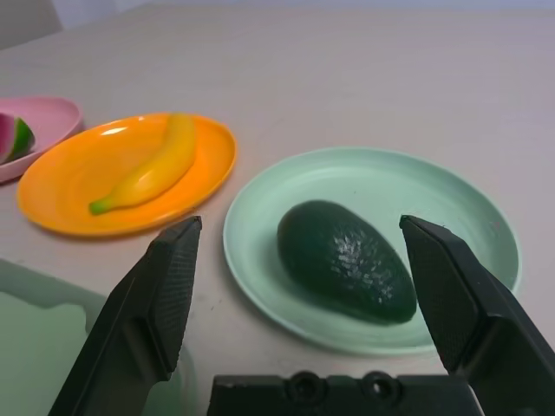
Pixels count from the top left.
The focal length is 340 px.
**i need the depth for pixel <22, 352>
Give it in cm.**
19.1 cm

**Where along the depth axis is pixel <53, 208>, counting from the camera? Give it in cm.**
27.1 cm

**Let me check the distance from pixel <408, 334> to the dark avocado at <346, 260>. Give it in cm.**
5.0 cm

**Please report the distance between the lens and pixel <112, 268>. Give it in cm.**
23.7 cm

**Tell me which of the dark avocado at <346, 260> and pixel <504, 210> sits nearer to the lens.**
the dark avocado at <346, 260>

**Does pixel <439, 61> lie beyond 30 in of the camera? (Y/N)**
N

